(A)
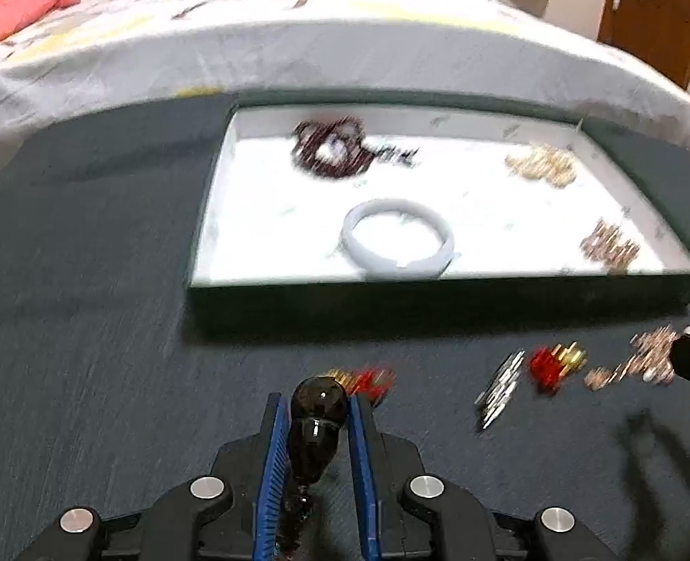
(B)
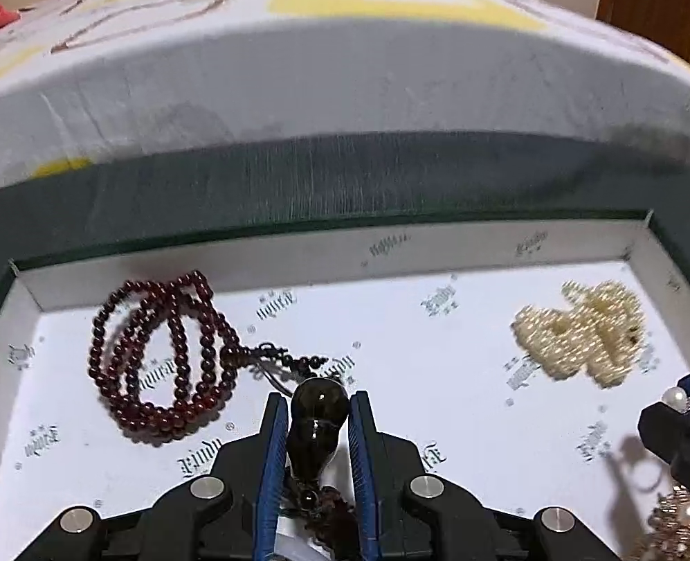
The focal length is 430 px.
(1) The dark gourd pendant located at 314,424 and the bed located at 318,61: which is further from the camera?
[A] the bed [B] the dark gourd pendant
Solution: [A]
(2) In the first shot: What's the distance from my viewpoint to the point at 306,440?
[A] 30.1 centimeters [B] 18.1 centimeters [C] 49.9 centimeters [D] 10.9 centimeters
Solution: [D]
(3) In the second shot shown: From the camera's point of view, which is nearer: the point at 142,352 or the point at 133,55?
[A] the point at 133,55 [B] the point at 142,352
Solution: [B]
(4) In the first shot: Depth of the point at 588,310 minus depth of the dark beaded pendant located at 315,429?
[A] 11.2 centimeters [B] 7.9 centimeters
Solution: [A]
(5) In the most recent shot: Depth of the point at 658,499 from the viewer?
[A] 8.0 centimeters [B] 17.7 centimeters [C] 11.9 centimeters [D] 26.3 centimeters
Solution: [C]
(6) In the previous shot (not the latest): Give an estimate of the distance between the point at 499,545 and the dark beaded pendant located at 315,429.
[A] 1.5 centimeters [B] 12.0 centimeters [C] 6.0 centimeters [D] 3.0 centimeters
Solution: [C]
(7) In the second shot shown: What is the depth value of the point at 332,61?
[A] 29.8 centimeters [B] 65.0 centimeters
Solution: [A]
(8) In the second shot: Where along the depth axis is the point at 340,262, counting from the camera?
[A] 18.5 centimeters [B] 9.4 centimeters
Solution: [A]
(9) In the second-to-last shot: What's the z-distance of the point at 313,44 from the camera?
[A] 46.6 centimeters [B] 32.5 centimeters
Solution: [A]
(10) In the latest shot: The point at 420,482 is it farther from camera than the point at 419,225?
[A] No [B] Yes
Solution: [A]
